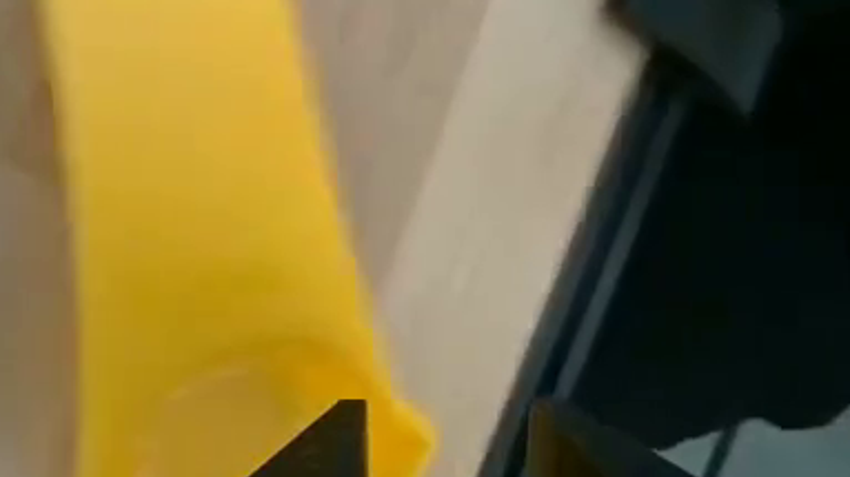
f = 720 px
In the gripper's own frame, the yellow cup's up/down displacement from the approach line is 0.5 inches up.
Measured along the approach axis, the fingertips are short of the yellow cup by 0.6 inches.
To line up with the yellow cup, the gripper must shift left.
